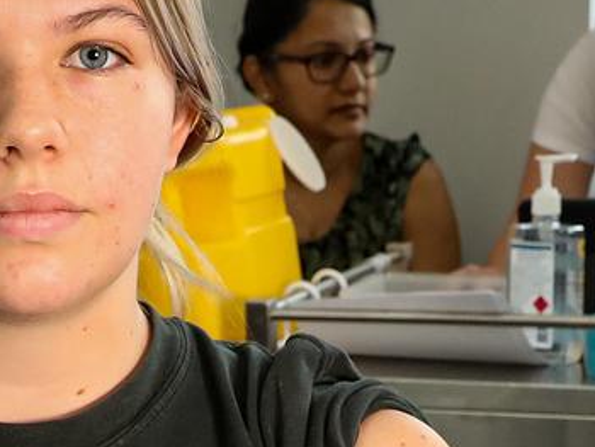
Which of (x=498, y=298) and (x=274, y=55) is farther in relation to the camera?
(x=274, y=55)

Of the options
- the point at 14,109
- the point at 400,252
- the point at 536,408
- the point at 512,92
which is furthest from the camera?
the point at 512,92

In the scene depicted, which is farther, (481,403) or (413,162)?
(413,162)

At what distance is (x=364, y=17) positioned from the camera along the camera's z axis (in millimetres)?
3426

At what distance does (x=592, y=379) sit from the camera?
2.04 m

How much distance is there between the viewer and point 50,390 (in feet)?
3.66

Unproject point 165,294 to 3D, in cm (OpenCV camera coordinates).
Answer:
(-16, 9, 196)

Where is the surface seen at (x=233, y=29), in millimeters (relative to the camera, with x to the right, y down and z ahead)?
(-156, -474, 3878)

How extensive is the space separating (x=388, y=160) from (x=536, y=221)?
119cm

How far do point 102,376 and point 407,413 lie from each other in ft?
0.72

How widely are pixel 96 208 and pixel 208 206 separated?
1070mm

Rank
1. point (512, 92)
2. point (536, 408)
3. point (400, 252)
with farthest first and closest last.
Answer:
point (512, 92) → point (400, 252) → point (536, 408)

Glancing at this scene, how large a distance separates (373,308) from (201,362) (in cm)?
91

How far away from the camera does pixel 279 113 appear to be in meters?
3.46

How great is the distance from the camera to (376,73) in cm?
345

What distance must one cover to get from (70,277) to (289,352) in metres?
0.18

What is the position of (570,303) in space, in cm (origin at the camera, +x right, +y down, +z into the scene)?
(37, 11, 218)

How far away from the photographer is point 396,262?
2.92 m

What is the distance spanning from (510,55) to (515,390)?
1.78 metres

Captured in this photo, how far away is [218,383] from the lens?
1.13 meters

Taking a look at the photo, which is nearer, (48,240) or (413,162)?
(48,240)

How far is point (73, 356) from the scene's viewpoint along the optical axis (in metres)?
1.12

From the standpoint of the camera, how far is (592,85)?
3.16 meters
